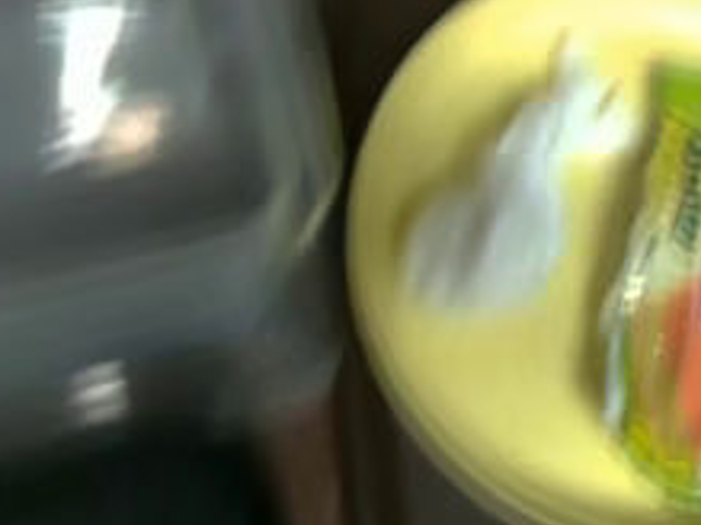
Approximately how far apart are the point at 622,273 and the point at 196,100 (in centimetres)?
13.8

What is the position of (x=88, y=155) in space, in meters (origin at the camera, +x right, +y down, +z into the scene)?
(-0.075, -0.032, 0.319)

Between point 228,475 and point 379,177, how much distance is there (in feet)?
0.30

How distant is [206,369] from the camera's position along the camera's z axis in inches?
11.76

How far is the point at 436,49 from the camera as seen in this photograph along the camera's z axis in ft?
1.01

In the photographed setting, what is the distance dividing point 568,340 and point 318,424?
7.6cm

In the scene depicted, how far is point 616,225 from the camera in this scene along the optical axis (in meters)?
0.31

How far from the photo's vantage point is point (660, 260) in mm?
297

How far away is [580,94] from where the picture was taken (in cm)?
31.6

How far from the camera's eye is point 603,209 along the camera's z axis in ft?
1.03

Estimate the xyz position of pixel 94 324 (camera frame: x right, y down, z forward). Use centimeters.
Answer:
(-5.0, 1.2, 21.7)

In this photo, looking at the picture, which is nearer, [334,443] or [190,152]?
[334,443]

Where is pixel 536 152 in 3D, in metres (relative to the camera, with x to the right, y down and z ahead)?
(0.055, -0.032, 0.299)

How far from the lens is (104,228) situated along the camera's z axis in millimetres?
312

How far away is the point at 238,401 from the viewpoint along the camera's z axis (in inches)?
11.70

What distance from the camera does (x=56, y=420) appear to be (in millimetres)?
294

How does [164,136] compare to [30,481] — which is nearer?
[30,481]

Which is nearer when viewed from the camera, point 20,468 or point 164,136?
point 20,468

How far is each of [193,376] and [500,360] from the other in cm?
8.6

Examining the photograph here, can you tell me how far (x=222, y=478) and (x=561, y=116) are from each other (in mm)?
143

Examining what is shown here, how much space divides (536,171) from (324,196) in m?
0.10
